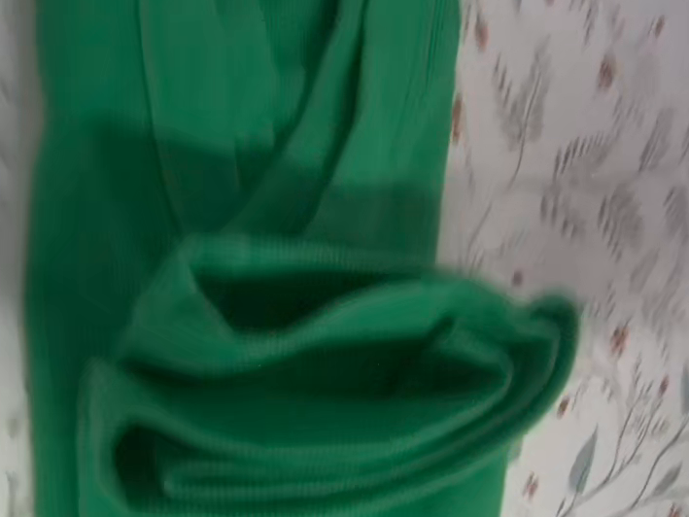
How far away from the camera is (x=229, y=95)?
191 millimetres

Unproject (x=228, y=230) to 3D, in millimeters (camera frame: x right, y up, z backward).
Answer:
(-35, 7, -191)

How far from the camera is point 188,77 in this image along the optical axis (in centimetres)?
17.8

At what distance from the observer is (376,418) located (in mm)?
159

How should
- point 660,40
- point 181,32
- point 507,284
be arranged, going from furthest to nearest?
point 660,40, point 507,284, point 181,32

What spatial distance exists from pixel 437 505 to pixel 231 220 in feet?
0.326

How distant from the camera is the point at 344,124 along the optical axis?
8.62 inches

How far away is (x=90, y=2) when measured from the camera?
0.160 m

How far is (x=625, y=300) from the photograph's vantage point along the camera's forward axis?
13.31 inches

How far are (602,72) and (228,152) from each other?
0.211 metres

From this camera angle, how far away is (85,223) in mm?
160

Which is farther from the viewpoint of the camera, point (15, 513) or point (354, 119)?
point (354, 119)

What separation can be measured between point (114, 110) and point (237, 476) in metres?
0.090

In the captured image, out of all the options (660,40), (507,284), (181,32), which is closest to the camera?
(181,32)

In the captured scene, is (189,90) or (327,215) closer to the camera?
(189,90)

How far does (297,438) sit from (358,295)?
0.041 metres

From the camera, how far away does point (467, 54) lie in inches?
10.90

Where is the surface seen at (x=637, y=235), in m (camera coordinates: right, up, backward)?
(0.138, 0.007, -0.348)

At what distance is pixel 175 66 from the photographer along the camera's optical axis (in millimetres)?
175

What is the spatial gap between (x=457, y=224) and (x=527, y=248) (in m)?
0.043

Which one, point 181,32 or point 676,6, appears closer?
point 181,32

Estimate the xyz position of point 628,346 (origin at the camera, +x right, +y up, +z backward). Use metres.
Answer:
(0.134, -0.043, -0.338)

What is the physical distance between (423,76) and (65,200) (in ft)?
0.418
